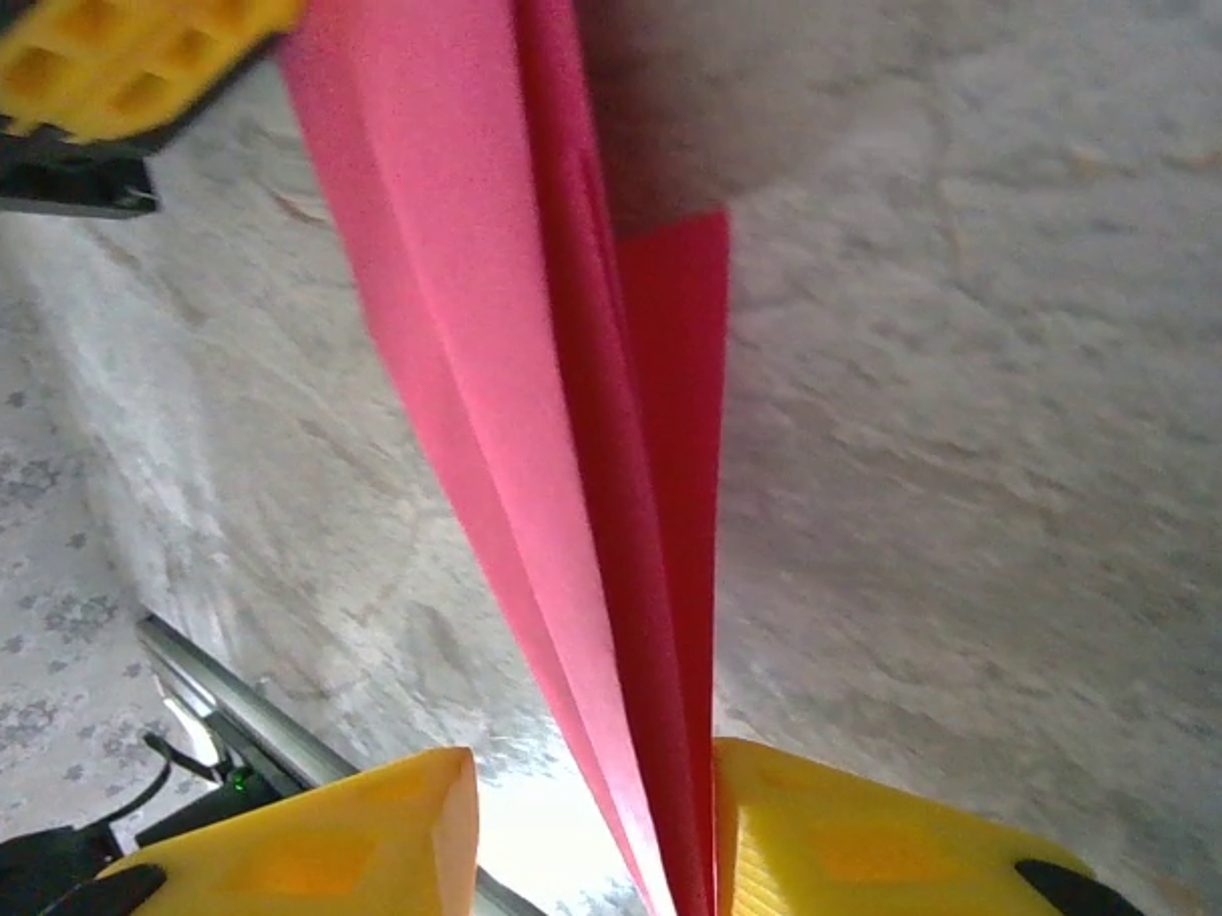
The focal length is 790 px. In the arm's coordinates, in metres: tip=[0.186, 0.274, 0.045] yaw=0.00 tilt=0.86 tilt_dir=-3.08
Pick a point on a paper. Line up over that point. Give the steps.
Paper: pixel (457, 363)
Where the gripper would land: (625, 755)
Offset right in the image ≈ -0.043 m
Offset up in the image ≈ 0.038 m
Image right, in the arm's axes = (cos(yaw), sin(yaw)) = (cos(0.00), sin(0.00)) = (1.000, 0.000)
Image up, in the arm's axes = (-sin(yaw), cos(yaw)) = (0.000, 1.000)
Move = offset right × image right + offset up × image up = -0.043 × (1.000, 0.000) + 0.038 × (0.000, 1.000) = (-0.043, 0.038) m
New position = tip + move = (0.186, 0.274) + (-0.043, 0.038) = (0.143, 0.312) m
Distance to move = √((-0.043)² + 0.038²) = 0.057 m
Lined up to begin with (within 0.02 m)? 0.057 ≥ 0.02, so no
